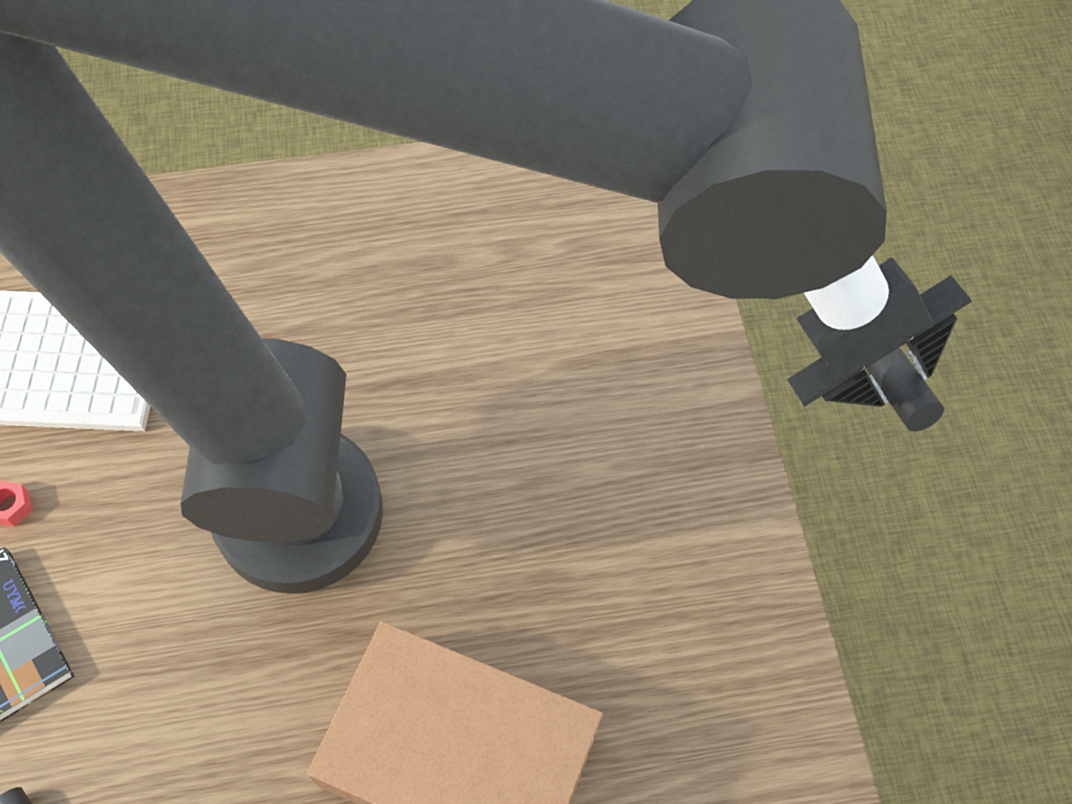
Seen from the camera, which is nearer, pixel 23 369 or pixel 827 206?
pixel 827 206

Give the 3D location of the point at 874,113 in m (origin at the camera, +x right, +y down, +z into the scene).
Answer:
(0.630, -0.537, 2.157)

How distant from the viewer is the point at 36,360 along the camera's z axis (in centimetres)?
102.2

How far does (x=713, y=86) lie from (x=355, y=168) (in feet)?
2.229

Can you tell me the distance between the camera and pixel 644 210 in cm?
112.1

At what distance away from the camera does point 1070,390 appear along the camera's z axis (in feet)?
6.213

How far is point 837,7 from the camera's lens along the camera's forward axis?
0.560 meters

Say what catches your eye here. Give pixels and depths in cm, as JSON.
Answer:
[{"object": "box", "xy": [449, 732], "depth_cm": 83.5}]

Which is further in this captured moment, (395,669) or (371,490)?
(371,490)

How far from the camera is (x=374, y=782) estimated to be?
819 mm

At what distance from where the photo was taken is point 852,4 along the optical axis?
89.92 inches

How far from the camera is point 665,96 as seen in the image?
0.507 m

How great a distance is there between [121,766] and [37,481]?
0.259 meters

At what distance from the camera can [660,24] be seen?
0.522 meters

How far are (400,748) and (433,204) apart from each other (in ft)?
1.732

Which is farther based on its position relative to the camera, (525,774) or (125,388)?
(125,388)

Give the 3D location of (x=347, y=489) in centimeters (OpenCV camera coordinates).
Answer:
(-15.5, 7.1, 94.7)

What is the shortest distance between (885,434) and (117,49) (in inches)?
62.66
